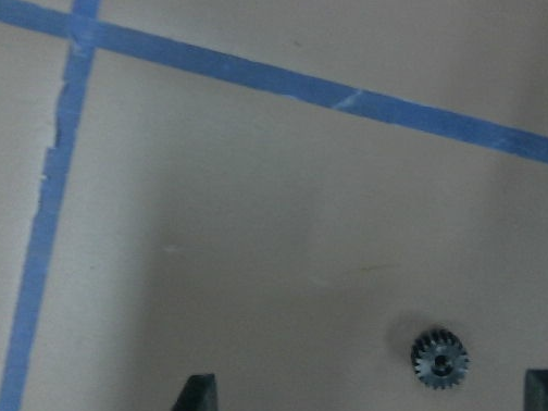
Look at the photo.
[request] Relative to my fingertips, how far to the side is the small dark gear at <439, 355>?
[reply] right 1.2 in
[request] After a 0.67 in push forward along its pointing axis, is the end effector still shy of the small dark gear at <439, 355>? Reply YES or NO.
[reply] YES
